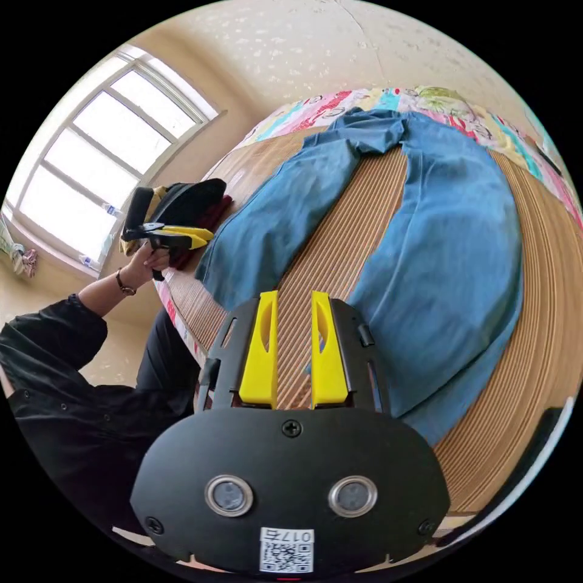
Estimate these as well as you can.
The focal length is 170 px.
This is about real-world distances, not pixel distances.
point 182,272–point 296,346 distance:
17.8 inches
point 358,202 distance to camera:
10.0 inches
camera-to-point 203,291 distance:
14.5 inches
point 182,272 distance from viewpoint:
18.5 inches
point 249,146 observed depth:
27.7 inches
point 296,346 depth from viewpoint:
8.9 inches
distance from camera to point 313,264:
10.1 inches
point 402,198 depth from viewpoint:
8.2 inches
